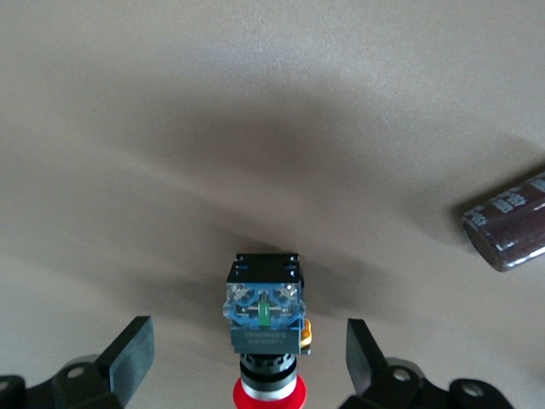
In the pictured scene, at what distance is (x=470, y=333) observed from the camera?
178 millimetres

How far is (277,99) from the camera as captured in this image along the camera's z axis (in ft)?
0.47

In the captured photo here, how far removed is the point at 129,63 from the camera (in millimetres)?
142

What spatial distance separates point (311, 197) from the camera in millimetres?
157

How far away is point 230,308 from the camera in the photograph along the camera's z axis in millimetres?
149

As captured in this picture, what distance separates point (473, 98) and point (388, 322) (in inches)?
4.65

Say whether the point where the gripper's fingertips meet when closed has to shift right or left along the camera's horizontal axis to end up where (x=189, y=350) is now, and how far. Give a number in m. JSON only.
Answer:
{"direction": "left", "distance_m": 0.039}

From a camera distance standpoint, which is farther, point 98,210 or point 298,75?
point 98,210

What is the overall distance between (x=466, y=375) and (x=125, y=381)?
0.593 ft

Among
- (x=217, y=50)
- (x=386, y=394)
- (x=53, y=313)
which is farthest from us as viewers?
(x=53, y=313)

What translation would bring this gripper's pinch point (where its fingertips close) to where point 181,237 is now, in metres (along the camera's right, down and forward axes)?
(-0.036, -0.044, 0.004)

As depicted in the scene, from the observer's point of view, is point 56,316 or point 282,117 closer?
point 282,117

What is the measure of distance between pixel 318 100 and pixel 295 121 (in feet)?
0.04

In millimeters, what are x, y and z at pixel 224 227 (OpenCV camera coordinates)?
(-25, 11, 165)

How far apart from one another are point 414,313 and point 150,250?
14.4cm

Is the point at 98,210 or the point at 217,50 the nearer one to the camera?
the point at 217,50

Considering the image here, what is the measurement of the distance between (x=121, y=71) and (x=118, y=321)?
13.4cm

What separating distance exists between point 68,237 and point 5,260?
4.1cm

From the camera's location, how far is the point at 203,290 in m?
0.18

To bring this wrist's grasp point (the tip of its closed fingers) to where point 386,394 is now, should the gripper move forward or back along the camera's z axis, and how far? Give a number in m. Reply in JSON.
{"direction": "back", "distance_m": 0.068}

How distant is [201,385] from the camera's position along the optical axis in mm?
199

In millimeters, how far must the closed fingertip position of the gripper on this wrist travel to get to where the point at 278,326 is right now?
19

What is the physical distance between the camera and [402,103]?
142 mm

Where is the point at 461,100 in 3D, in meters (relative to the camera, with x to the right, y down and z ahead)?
(0.080, -0.045, 0.140)

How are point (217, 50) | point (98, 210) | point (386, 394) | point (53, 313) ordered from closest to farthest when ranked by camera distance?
point (386, 394) → point (217, 50) → point (98, 210) → point (53, 313)

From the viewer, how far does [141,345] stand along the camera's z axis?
138mm

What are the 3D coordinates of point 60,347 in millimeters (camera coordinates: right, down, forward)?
(-127, 84, 194)
